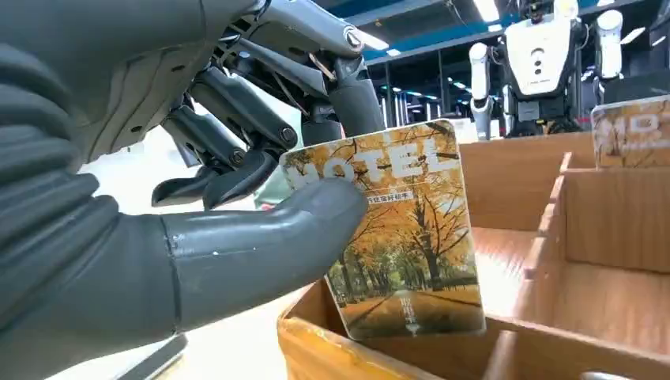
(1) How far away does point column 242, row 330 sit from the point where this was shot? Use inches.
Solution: 11.5 inches
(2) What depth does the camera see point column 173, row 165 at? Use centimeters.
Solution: 56.9 centimeters
